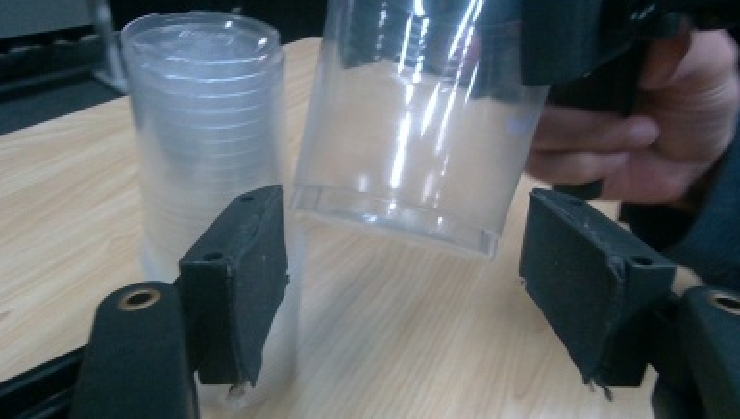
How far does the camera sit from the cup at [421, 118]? Approx. 10.3 centimeters
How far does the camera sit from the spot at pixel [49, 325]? Approx. 24.5 centimeters
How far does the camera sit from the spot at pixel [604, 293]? Approx. 7.5 centimeters
